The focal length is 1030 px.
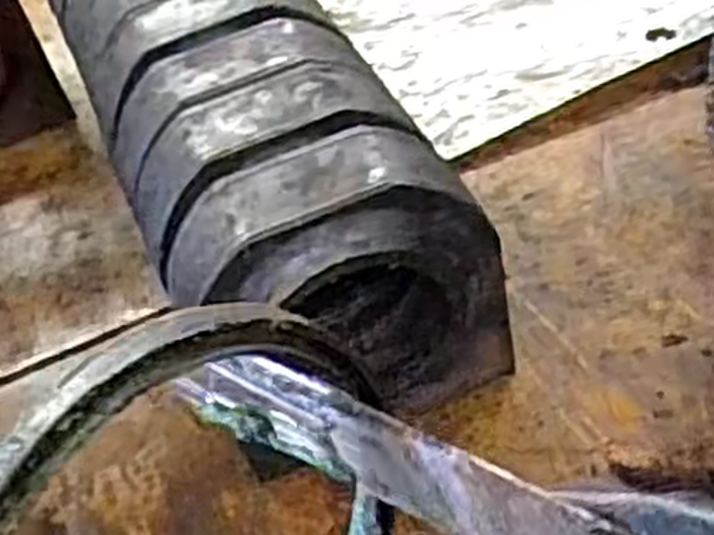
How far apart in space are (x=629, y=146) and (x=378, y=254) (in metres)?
0.57

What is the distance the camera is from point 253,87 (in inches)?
38.73

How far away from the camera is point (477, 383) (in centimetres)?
105.7

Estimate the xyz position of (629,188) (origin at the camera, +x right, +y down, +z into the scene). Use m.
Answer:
(0.338, -0.099, 1.250)

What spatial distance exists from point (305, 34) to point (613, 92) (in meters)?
0.50

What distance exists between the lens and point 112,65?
3.659 ft

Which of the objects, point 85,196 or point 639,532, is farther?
point 85,196

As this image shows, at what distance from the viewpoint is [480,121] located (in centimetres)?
135.7

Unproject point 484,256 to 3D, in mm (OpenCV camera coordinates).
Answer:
(117, -10, 932)

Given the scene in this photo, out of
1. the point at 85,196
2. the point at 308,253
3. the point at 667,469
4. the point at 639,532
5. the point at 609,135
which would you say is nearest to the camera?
the point at 639,532

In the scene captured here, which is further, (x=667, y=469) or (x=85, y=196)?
(x=85, y=196)

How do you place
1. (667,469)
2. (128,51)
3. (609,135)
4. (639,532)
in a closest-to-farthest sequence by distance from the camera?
(639,532) < (667,469) < (128,51) < (609,135)

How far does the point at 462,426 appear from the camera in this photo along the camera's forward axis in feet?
3.33

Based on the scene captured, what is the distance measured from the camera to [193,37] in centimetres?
106.3

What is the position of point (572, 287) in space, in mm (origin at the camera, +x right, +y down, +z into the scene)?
(244, 22, 1146)

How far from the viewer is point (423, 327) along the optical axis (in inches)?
41.27

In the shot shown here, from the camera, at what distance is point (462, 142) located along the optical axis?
133.9 cm

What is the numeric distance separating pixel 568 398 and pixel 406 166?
0.33 m

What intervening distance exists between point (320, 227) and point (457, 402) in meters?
0.29

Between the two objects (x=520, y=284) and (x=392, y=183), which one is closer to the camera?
(x=392, y=183)

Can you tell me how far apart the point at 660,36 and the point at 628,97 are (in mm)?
117

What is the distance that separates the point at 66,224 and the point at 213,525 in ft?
1.79

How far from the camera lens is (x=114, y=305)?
1.28 metres
